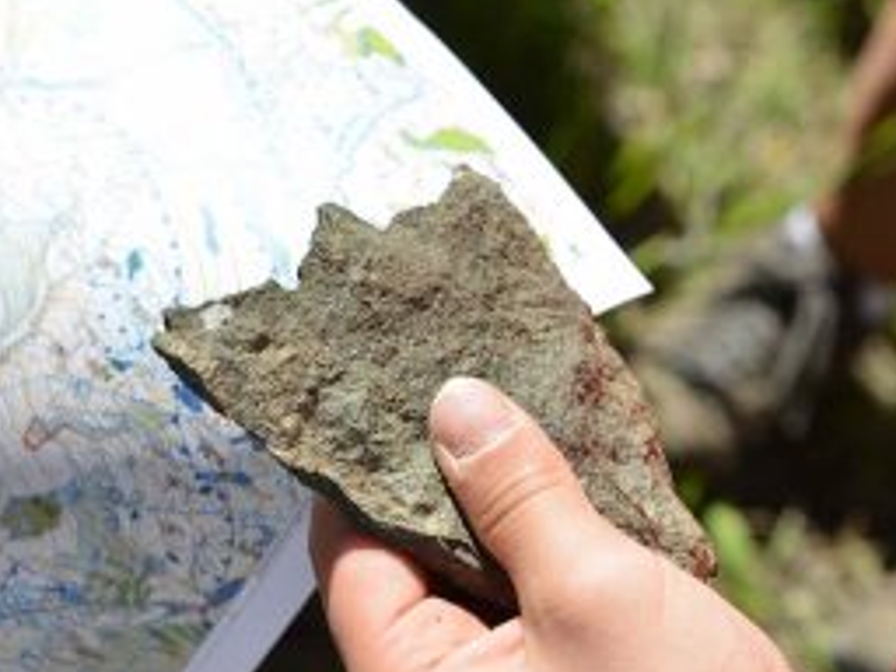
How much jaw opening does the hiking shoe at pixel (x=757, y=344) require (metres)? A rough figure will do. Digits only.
0.1
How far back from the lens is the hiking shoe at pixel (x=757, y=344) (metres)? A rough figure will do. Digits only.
1.6
